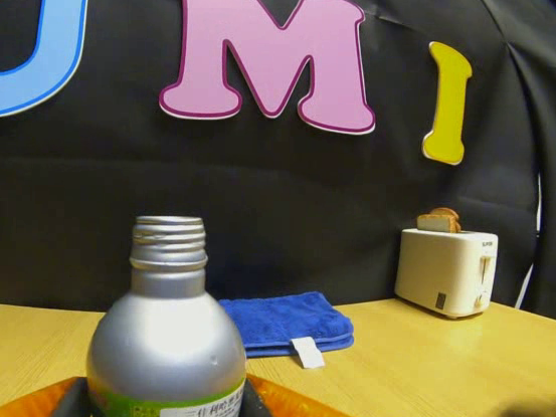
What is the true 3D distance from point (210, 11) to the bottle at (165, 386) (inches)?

About 19.1 in.

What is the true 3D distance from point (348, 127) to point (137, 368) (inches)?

About 19.4 in.

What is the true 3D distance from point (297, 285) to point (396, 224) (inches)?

About 9.6 in.

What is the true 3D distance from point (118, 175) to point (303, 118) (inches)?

About 11.0 in.

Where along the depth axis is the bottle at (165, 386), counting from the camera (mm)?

About 80 mm.

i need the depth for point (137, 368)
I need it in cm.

About 8.0 cm.

